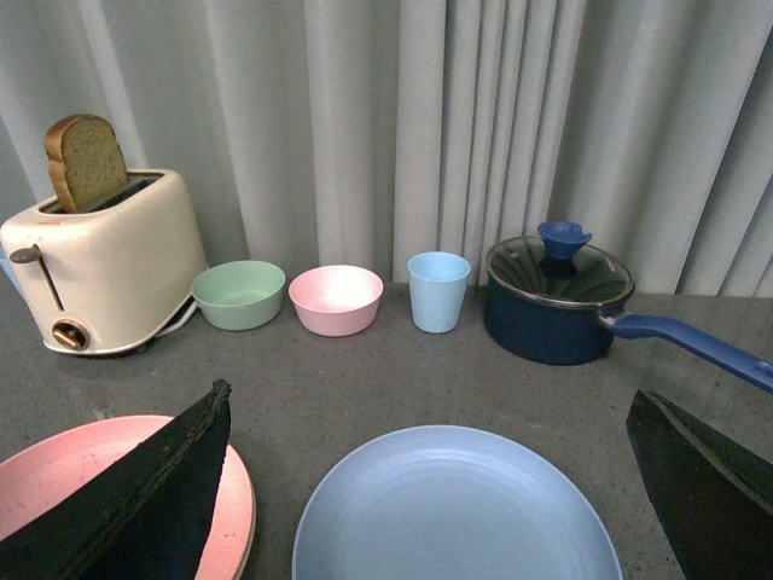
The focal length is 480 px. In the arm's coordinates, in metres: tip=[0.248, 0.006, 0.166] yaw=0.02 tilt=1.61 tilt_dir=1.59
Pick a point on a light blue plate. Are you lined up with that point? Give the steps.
Light blue plate: pixel (453, 514)
Where the gripper would land if it went straight down: below the picture
Error right in the picture ≈ 0.036 m
Error up in the picture ≈ 0.174 m
Picture right, in the arm's axes = (cos(yaw), sin(yaw)) = (cos(0.02), sin(0.02)) = (1.000, 0.020)
Picture up, in the arm's axes = (-sin(yaw), cos(yaw)) = (-0.020, 1.000)
Move = error right × picture right + error up × picture up = 0.036 × (1.000, 0.020) + 0.174 × (-0.020, 1.000) = (0.033, 0.175) m
Target = tip + move = (0.248, 0.006) + (0.033, 0.175) = (0.281, 0.181) m
Length of the move = √(0.033² + 0.175²) = 0.178 m
Lined up (within 0.02 m)? 0.178 ≥ 0.02, so no
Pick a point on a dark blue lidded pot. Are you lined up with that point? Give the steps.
Dark blue lidded pot: pixel (559, 297)
Where the gripper would land if it went straight down: below the picture
Error right in the picture ≈ 0.166 m
Error up in the picture ≈ 0.366 m
Picture right, in the arm's axes = (cos(yaw), sin(yaw)) = (cos(0.02), sin(0.02)) = (1.000, 0.020)
Picture up, in the arm's axes = (-sin(yaw), cos(yaw)) = (-0.020, 1.000)
Move = error right × picture right + error up × picture up = 0.166 × (1.000, 0.020) + 0.366 × (-0.020, 1.000) = (0.159, 0.369) m
Target = tip + move = (0.248, 0.006) + (0.159, 0.369) = (0.407, 0.375) m
Length of the move = √(0.159² + 0.369²) = 0.402 m
Lined up (within 0.02 m)? 0.402 ≥ 0.02, so no
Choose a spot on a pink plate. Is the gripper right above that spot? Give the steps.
Pink plate: pixel (73, 473)
Where the gripper would land if it went straight down: below the picture
Error right in the picture ≈ -0.273 m
Error up in the picture ≈ 0.199 m
Picture right, in the arm's axes = (cos(yaw), sin(yaw)) = (cos(0.02), sin(0.02)) = (1.000, 0.020)
Picture up, in the arm's axes = (-sin(yaw), cos(yaw)) = (-0.020, 1.000)
Move = error right × picture right + error up × picture up = -0.273 × (1.000, 0.020) + 0.199 × (-0.020, 1.000) = (-0.277, 0.194) m
Target = tip + move = (0.248, 0.006) + (-0.277, 0.194) = (-0.029, 0.200) m
Length of the move = √((-0.277)² + 0.194²) = 0.338 m
Lined up (within 0.02 m)? 0.338 ≥ 0.02, so no
